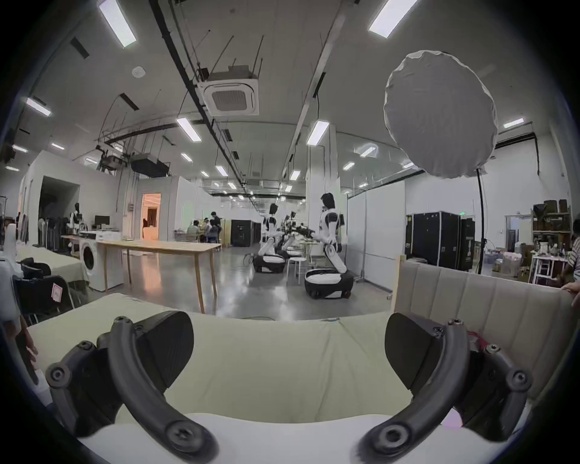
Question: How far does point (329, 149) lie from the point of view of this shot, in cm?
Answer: Roughly 585.3 cm

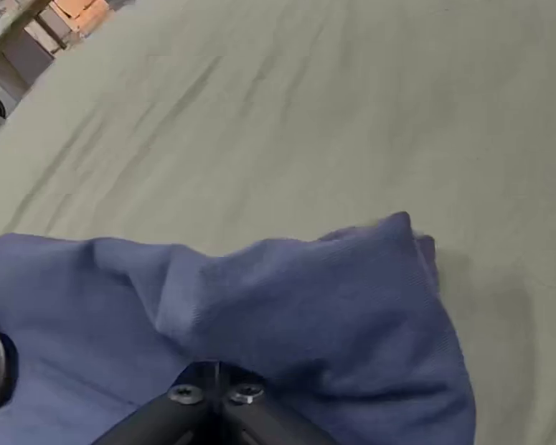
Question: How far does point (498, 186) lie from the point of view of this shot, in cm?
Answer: Roughly 13.5 cm

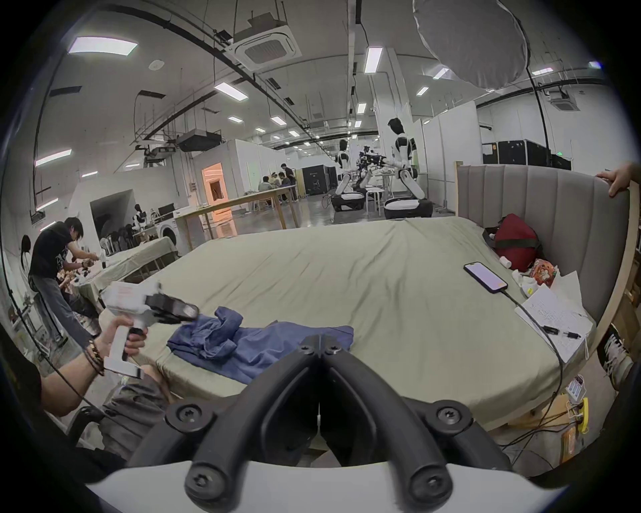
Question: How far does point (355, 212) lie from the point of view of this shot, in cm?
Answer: Roughly 383.0 cm

